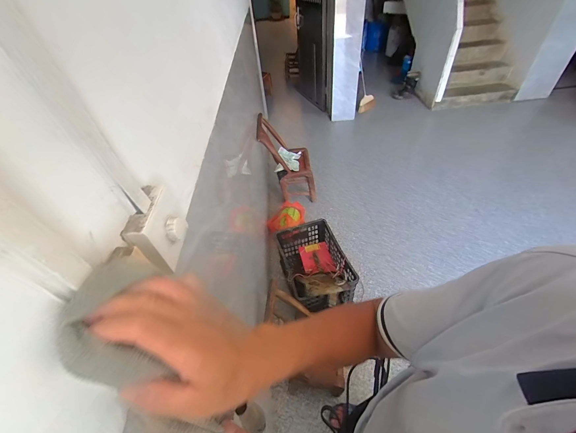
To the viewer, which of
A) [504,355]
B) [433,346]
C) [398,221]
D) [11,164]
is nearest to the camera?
[11,164]

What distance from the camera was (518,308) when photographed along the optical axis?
215mm

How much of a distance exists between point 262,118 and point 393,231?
1329 millimetres

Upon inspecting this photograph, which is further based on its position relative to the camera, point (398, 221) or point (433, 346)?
point (398, 221)

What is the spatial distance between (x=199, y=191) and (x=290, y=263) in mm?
763

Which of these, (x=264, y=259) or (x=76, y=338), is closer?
(x=76, y=338)

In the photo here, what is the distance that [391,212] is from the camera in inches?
83.12

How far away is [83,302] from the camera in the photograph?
0.622ft

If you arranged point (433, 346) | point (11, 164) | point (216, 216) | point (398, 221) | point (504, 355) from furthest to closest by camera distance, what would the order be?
point (398, 221)
point (216, 216)
point (433, 346)
point (504, 355)
point (11, 164)

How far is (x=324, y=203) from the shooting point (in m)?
2.179

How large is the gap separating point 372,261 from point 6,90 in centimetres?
181.9

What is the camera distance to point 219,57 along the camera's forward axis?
969 mm

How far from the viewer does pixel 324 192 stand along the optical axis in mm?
2268

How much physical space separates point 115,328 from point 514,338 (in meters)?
0.308

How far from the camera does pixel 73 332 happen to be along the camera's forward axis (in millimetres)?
181

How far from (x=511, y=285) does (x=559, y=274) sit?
0.106 feet

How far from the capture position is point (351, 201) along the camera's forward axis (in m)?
2.216

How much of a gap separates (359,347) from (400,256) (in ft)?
5.213

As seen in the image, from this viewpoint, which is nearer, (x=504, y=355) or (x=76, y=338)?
(x=76, y=338)

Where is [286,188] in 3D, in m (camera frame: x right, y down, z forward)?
(-0.012, -0.229, 2.161)

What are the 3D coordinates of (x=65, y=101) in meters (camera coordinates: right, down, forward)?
(-0.190, -0.098, 0.224)

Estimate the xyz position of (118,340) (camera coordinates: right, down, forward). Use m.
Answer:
(-0.123, 0.090, 0.190)

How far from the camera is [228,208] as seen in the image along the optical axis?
178.4cm
